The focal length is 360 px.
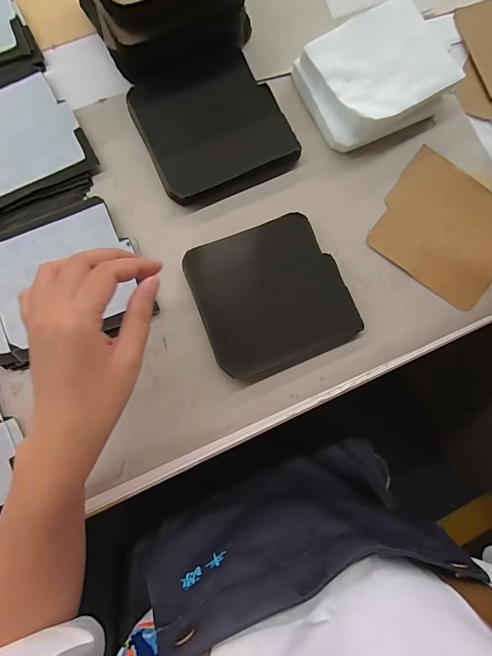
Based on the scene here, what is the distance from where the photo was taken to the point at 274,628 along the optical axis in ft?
0.766

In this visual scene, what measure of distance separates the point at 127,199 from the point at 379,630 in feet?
1.310

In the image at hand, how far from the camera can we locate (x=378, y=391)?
1.237m

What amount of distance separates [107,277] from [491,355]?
2.397ft

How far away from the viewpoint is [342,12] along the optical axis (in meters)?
0.390

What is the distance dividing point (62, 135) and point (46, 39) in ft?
0.393

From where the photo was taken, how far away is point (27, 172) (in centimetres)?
35.0

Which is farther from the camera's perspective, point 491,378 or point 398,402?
point 398,402

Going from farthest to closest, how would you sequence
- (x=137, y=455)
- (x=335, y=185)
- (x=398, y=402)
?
(x=398, y=402), (x=335, y=185), (x=137, y=455)

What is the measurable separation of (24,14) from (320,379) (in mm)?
490

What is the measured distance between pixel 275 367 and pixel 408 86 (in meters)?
0.301

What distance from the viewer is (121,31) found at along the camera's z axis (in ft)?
1.000

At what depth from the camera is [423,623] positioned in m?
0.220

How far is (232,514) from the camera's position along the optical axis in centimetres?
35.0

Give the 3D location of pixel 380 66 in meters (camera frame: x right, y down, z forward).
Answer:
(0.132, -0.257, 0.342)

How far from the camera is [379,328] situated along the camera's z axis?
34.9cm

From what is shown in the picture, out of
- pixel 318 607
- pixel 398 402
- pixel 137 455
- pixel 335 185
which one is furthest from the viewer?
pixel 398 402

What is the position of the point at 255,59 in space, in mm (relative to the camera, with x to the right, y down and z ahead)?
(11, -307, 399)

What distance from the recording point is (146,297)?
9.85 inches

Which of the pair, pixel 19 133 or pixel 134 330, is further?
pixel 19 133

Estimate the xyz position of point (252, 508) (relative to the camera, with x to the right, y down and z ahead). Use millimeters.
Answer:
(6, 179, 358)

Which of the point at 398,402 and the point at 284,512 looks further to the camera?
the point at 398,402

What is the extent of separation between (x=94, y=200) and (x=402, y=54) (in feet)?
1.108
